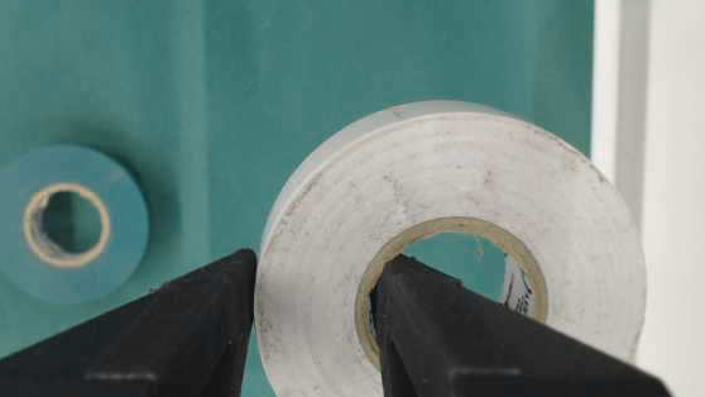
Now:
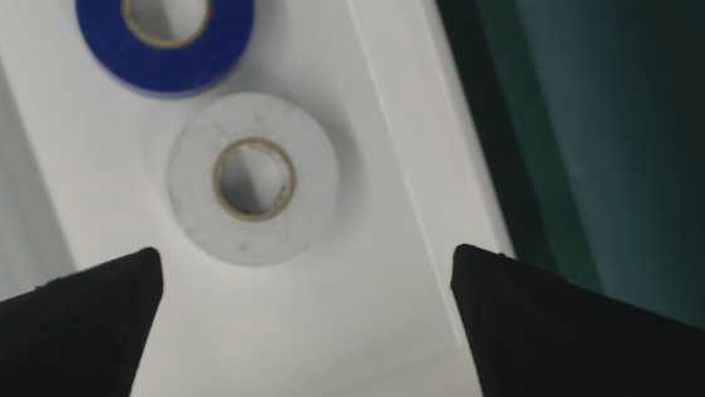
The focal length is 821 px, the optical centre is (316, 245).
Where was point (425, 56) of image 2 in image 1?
out of view
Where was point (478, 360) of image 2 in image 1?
on the gripper
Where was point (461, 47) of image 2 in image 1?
out of view
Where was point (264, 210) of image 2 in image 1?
out of view
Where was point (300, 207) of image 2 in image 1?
out of view
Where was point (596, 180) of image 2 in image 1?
out of view
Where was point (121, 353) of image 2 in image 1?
on the gripper
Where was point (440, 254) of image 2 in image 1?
out of view
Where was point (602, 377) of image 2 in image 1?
on the gripper
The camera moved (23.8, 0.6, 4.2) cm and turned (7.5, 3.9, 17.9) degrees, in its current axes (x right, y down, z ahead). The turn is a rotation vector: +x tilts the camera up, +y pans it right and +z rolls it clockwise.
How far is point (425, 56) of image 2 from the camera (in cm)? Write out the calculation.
Match in image 1: out of view, so can't triangulate
Depth ~ 36.3 cm
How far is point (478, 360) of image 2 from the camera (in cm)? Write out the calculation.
Match in image 1: it moves with the camera, so can't triangulate
Depth ~ 14.2 cm
